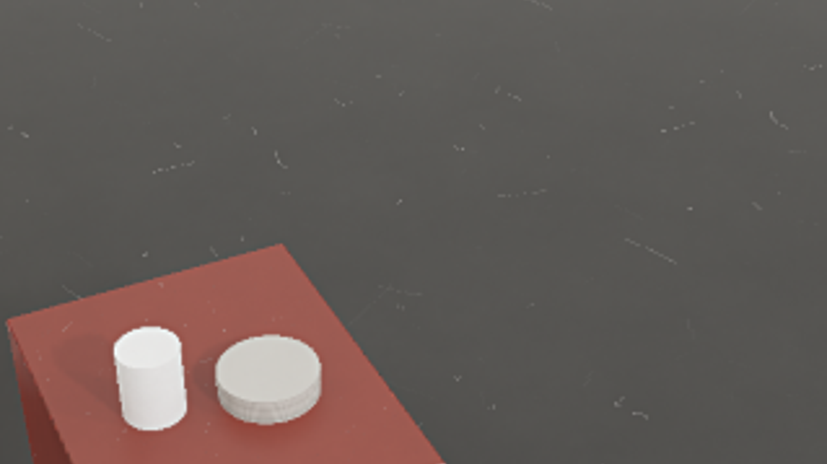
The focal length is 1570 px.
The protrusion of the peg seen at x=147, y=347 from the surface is 22 mm.
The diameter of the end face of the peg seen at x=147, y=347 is 18 mm.
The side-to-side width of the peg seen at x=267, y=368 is 29 mm.
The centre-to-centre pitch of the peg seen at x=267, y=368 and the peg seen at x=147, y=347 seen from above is 32 mm.
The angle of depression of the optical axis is 35 deg.
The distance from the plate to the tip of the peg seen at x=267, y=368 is 8 mm.
